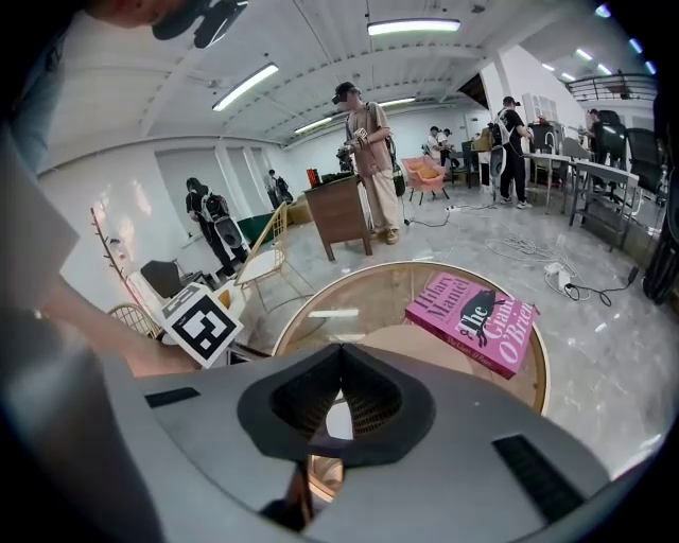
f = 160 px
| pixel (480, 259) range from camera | 3.3 feet |
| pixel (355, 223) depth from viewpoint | 4.6 feet |
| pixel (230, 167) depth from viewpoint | 9.6 feet |
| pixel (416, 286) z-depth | 1.7 feet |
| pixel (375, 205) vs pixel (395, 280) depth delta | 3.5 feet |
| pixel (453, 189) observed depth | 9.7 feet |
